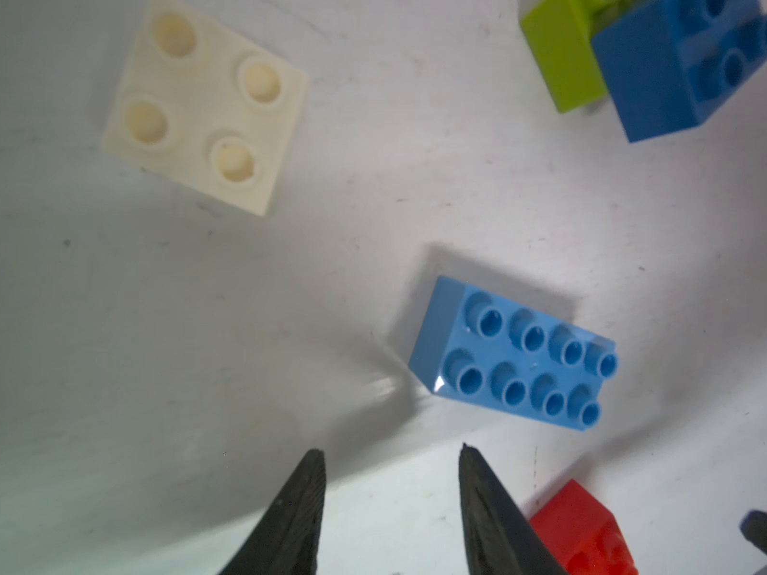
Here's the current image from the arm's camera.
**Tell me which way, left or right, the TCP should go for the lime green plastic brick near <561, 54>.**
Right

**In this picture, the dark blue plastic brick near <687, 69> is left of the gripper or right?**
Right

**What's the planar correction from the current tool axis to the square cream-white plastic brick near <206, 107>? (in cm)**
Left 3.9 centimetres / up 8.8 centimetres

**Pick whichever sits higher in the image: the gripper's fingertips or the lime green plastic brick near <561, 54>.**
The lime green plastic brick near <561, 54>

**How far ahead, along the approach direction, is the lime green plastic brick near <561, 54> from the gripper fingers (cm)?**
5.6 centimetres

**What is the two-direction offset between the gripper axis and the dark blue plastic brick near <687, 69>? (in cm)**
Right 7.3 centimetres / up 9.7 centimetres

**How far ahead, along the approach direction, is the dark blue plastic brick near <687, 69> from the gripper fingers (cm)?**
3.1 centimetres

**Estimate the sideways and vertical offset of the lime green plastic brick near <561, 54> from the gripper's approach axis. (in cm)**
Right 5.1 centimetres / up 10.2 centimetres

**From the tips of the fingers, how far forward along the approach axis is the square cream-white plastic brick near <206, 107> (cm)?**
1.2 centimetres

